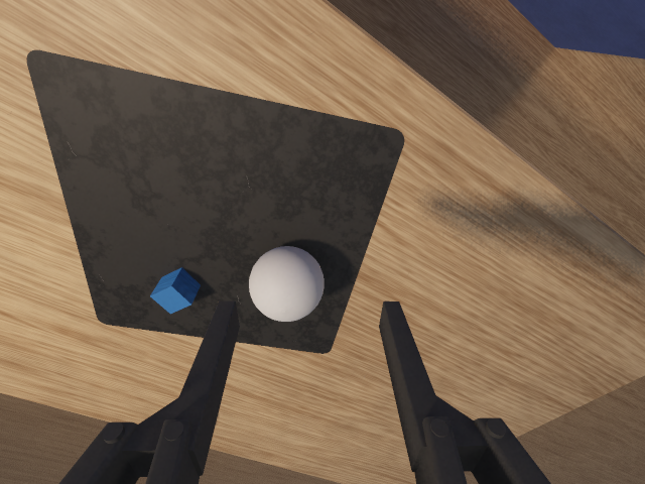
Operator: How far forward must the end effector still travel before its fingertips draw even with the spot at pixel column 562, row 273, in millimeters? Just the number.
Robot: 177
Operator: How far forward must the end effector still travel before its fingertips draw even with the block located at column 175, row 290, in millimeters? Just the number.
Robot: 160
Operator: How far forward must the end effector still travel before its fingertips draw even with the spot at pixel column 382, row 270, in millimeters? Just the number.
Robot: 183
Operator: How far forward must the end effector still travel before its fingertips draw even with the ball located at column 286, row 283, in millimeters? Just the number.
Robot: 122
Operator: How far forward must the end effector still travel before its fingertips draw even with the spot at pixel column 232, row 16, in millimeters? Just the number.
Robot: 182
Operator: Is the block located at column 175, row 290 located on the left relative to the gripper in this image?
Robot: yes
